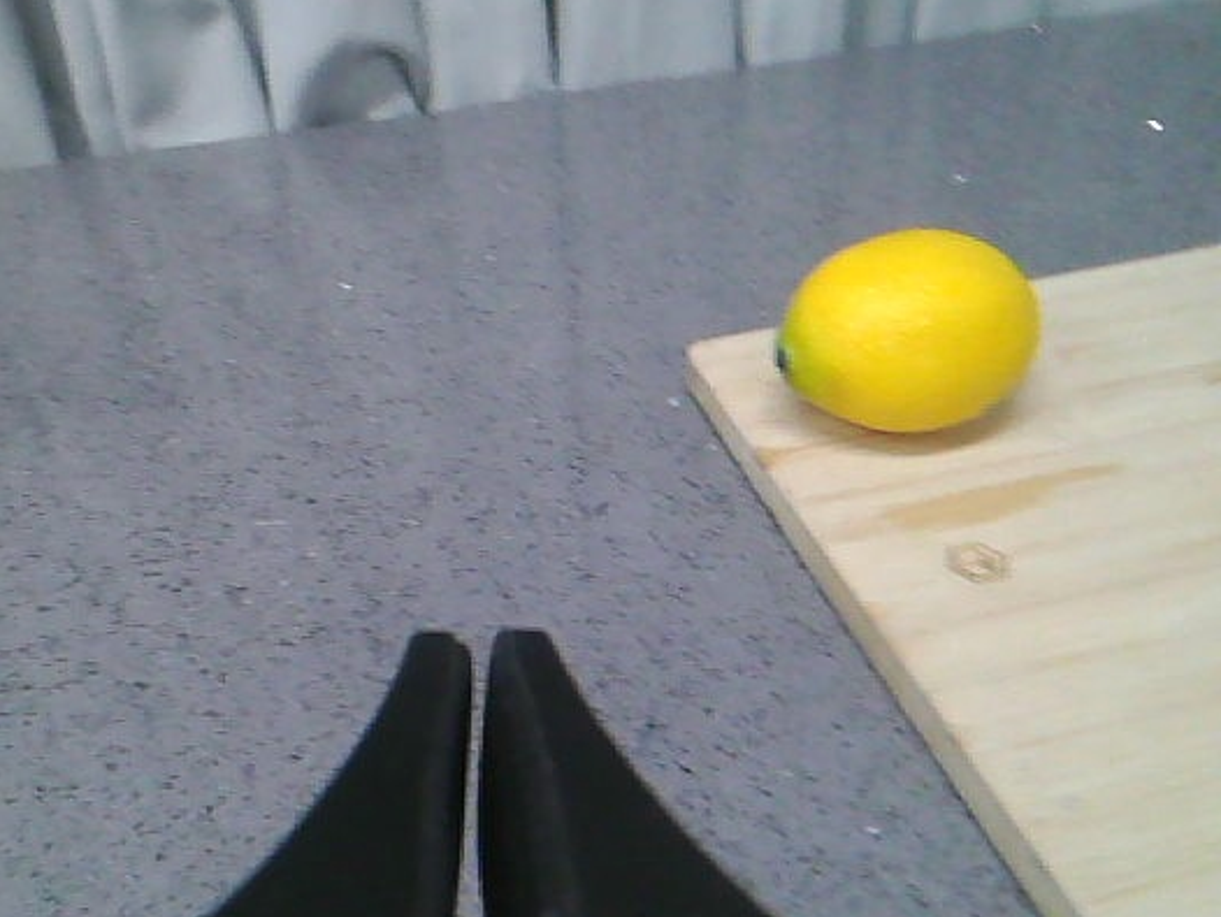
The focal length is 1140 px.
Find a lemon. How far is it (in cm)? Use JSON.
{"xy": [908, 330], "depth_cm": 35.7}
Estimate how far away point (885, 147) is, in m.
0.626
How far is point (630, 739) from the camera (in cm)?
32.1
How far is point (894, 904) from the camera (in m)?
0.277
